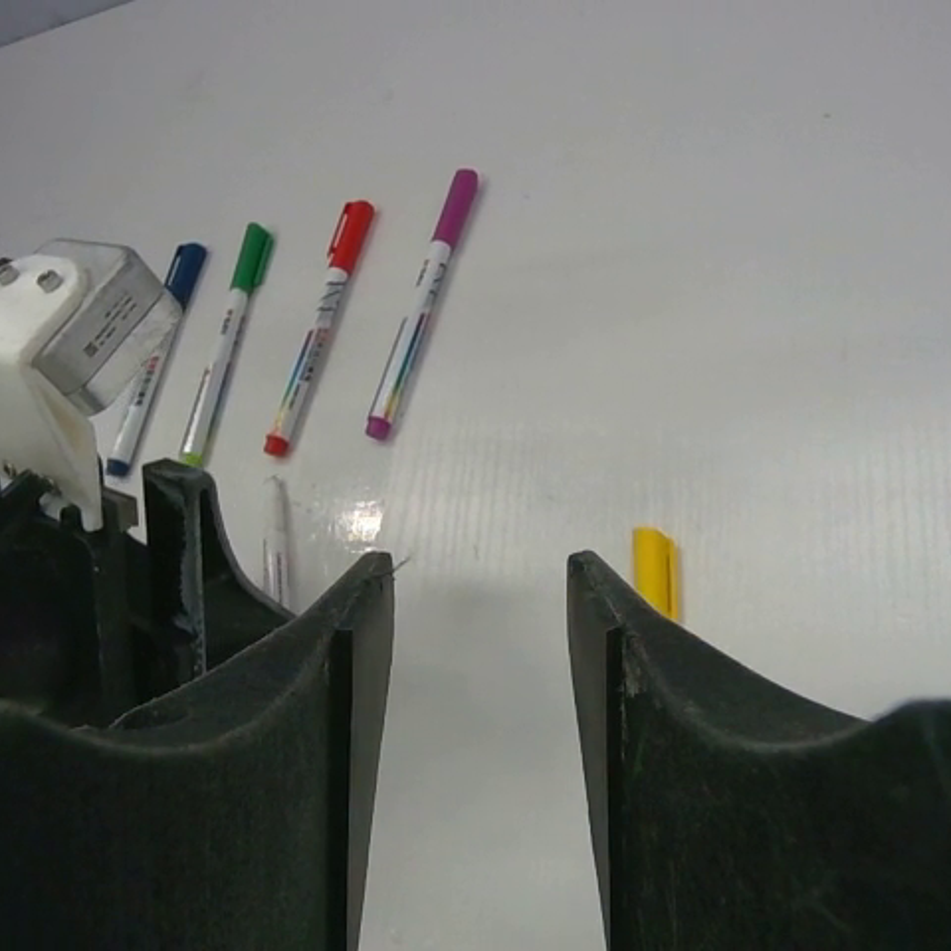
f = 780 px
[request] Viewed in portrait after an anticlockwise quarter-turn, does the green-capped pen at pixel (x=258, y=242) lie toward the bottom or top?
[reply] Bottom.
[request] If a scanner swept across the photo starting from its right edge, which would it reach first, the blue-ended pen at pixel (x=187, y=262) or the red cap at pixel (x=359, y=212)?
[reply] The red cap.
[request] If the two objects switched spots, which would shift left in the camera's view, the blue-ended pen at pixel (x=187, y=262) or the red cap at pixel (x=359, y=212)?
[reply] The red cap.
